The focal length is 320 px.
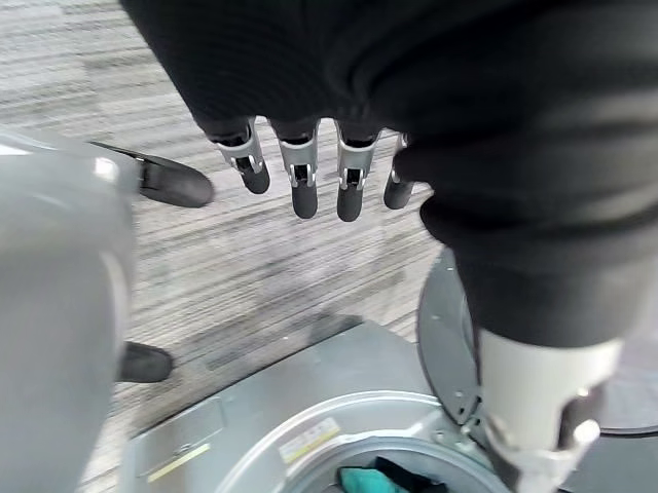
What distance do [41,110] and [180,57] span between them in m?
0.56

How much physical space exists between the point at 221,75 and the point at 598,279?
0.291 ft

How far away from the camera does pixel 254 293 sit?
0.67 meters

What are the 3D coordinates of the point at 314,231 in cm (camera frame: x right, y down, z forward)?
(-4.7, -7.3, 69.9)

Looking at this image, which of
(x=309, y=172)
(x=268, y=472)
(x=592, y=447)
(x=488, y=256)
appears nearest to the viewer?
(x=488, y=256)

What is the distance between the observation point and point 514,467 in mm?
90

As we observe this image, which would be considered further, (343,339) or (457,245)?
(343,339)

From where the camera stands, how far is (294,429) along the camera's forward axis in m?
0.47

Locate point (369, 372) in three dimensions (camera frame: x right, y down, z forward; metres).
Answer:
(0.057, 0.178, 0.536)

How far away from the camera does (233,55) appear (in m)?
0.07

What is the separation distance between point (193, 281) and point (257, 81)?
58.5cm

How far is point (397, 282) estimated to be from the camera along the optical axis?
0.87m

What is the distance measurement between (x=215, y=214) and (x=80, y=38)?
0.982 feet

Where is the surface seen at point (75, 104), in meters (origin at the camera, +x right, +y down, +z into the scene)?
(-0.374, -0.233, 0.465)

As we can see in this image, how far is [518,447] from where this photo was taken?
8.6cm

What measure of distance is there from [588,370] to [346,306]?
0.73 metres

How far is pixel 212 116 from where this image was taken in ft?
0.30

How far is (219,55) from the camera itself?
7.1cm

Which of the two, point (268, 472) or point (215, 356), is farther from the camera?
point (215, 356)

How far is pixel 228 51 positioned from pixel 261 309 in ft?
2.11

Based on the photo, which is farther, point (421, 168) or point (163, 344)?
point (163, 344)

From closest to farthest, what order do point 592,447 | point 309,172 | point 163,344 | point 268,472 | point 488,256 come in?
1. point 488,256
2. point 309,172
3. point 592,447
4. point 268,472
5. point 163,344

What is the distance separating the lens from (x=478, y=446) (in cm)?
40.8
